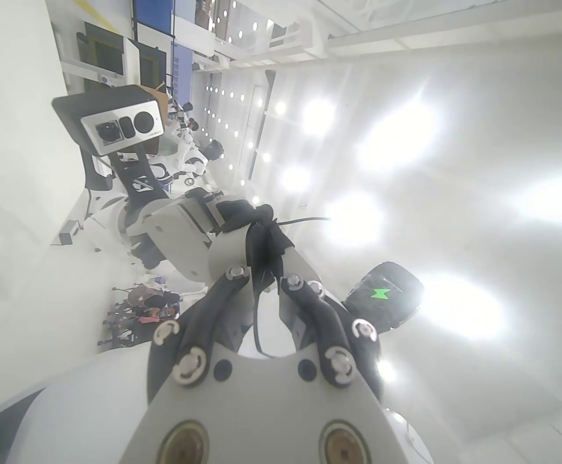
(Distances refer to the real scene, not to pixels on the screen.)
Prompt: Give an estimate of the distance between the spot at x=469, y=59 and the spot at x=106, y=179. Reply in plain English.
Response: The spot at x=469, y=59 and the spot at x=106, y=179 are 4.04 meters apart.

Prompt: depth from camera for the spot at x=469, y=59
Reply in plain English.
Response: The spot at x=469, y=59 has a depth from the camera of 2.14 meters.

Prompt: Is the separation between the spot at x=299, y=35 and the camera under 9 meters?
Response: Yes.

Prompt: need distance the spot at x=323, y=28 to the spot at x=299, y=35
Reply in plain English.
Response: The distance from the spot at x=323, y=28 to the spot at x=299, y=35 is 0.57 meters.

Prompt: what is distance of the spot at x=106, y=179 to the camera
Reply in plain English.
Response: From the viewpoint of this photo, the spot at x=106, y=179 is 1.92 meters away.

